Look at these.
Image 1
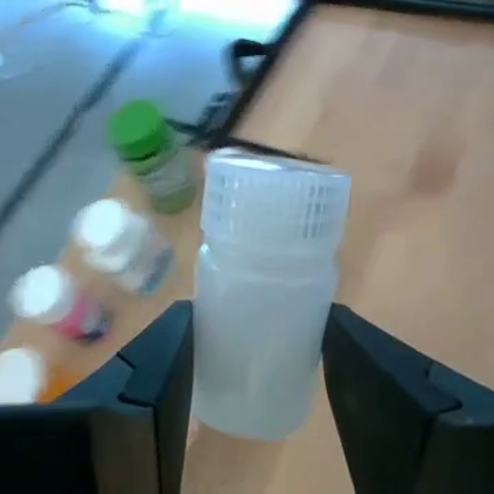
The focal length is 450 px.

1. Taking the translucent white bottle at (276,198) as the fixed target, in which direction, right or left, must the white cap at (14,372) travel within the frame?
right
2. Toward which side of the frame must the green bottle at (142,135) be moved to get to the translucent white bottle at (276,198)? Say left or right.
right
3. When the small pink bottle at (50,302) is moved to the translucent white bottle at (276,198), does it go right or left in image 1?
right
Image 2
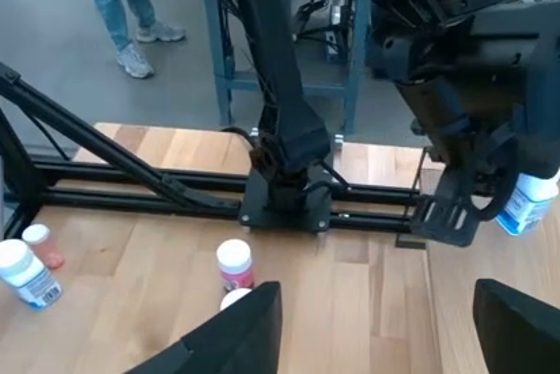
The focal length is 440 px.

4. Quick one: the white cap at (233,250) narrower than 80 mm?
yes
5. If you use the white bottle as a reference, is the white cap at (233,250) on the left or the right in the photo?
right
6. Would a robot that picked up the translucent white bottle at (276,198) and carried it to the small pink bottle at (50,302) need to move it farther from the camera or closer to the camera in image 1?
farther
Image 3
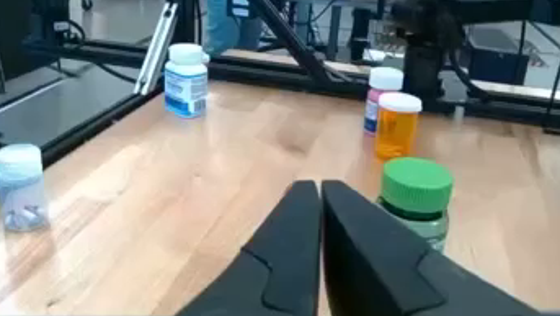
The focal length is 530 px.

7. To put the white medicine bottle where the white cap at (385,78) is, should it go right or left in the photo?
right
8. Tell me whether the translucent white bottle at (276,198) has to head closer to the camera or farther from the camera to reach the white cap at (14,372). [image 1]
farther
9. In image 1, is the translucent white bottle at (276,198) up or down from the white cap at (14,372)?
up
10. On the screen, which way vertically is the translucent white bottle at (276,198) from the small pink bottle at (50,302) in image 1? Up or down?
up
